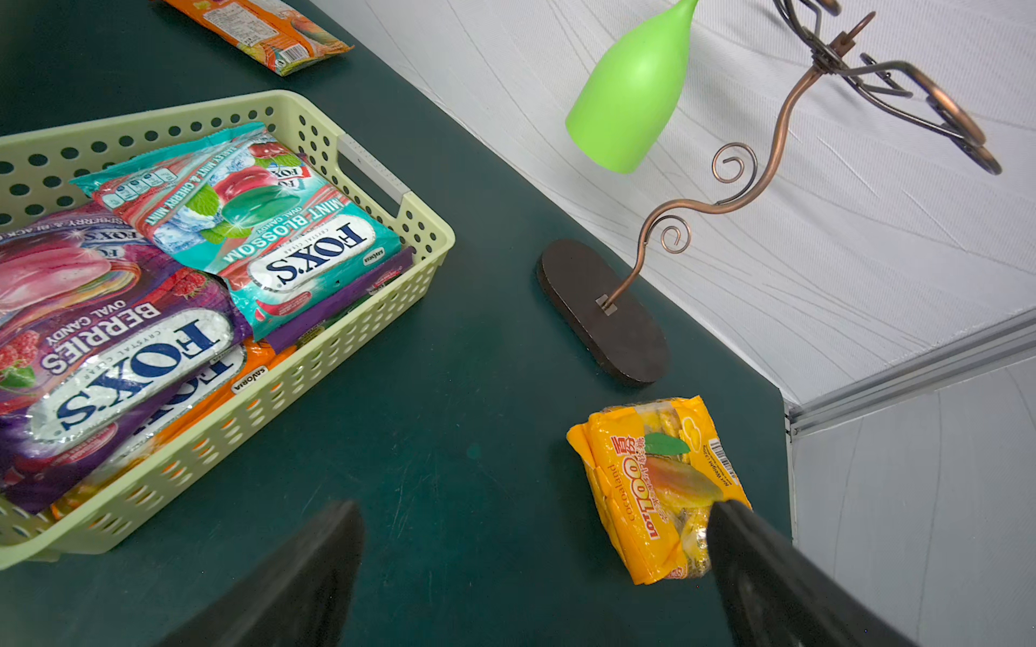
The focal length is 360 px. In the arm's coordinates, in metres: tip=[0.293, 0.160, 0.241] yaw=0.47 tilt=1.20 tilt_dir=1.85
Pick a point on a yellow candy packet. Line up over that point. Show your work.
Yellow candy packet: at (660, 470)
Spot straight below the gripper: (389, 592)
Gap right in the image ≈ 0.223 m
Gap up in the image ≈ 0.097 m
Image right, in the arm's axes = (cos(yaw), sin(yaw)) = (cos(0.47), sin(0.47)) = (0.892, 0.453)
Image up, in the arm's axes = (-sin(yaw), cos(yaw)) = (-0.453, 0.892)
Move = gap right · image right + gap up · image up = 0.223 · (0.892, 0.453) + 0.097 · (-0.453, 0.892) = (0.155, 0.188) m
New position = tip + move = (0.293, 0.160) + (0.155, 0.188) = (0.448, 0.348) m
Length of the move = √(0.155² + 0.188²) = 0.244 m
Lined up to begin with (within 0.02 m)? 0.244 ≥ 0.02, so no
